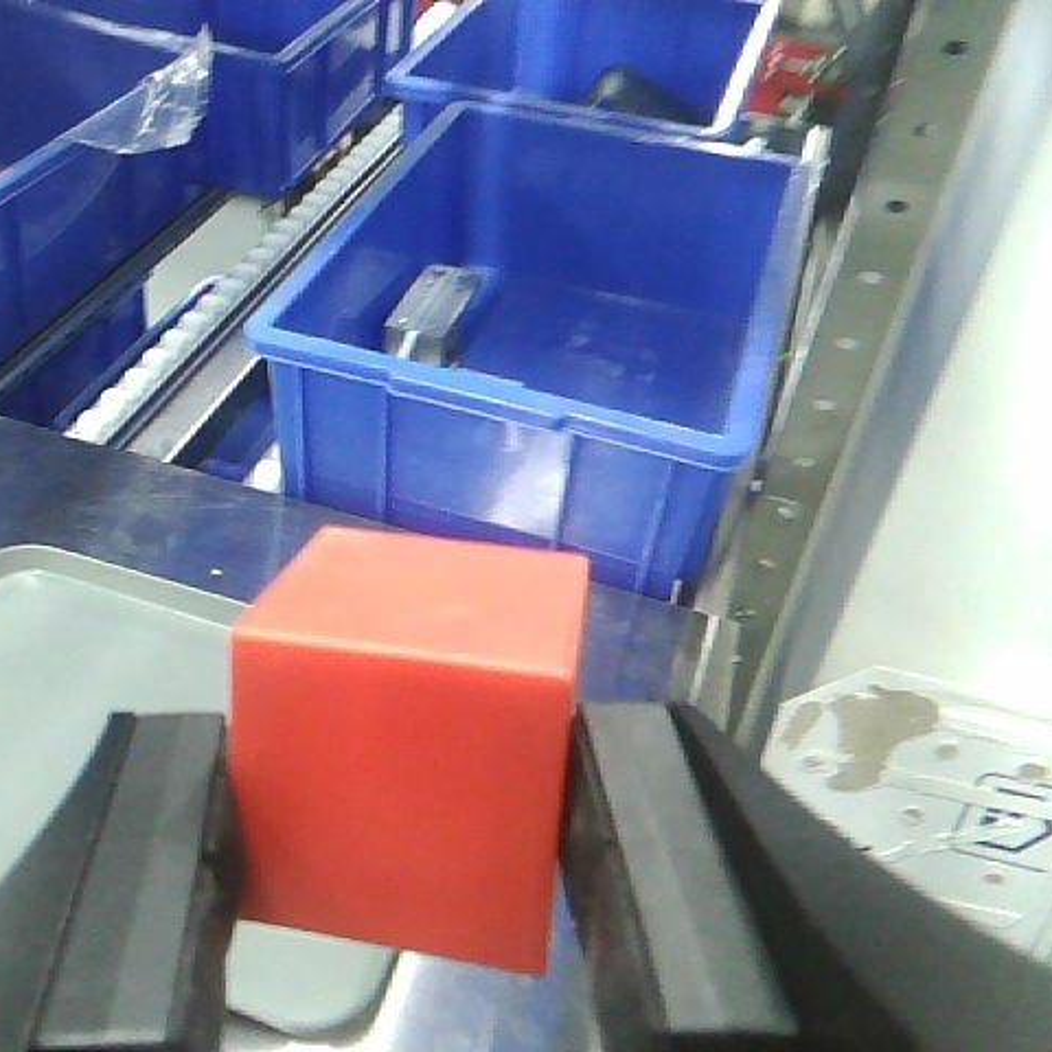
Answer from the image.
How much jaw opening does the small matte red cube at (406, 667) require in mm? A rough figure will do. Digits only. Answer: 33
How long is the small matte red cube at (406, 667) in mm? A rough figure will do. Digits only. Answer: 49
Find the distance between the small matte red cube at (406, 667) and the blue bin at (597, 417). (Unit: mm) A rough figure will do. Digits only. Answer: 588
